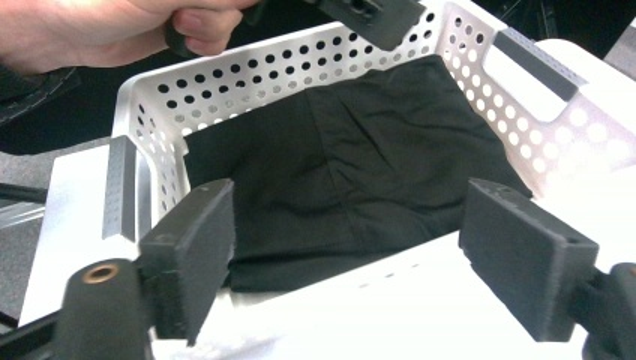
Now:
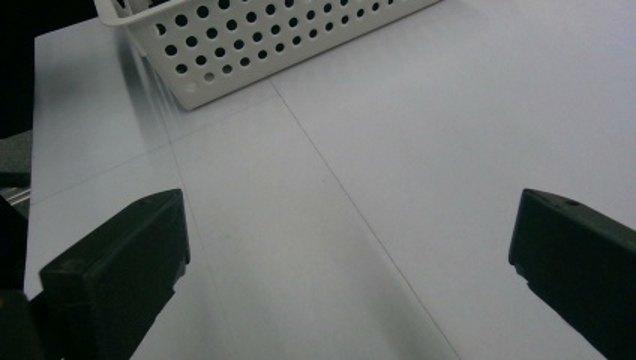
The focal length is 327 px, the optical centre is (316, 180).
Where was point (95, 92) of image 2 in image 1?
hidden
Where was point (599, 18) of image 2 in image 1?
out of view
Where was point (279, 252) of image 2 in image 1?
out of view
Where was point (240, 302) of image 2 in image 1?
out of view
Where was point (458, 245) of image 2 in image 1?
out of view
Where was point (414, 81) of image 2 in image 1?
out of view
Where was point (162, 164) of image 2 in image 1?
out of view
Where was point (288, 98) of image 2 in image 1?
out of view
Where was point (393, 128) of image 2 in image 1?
out of view
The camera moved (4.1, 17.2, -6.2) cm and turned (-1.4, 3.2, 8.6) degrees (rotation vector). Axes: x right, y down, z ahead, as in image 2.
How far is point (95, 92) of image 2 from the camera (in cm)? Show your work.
Same point in image 1: hidden, so can't triangulate
Depth by eye ≈ 30.0 cm
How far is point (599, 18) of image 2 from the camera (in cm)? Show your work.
Same point in image 1: out of view, so can't triangulate
Depth by eye ≈ 25.9 cm
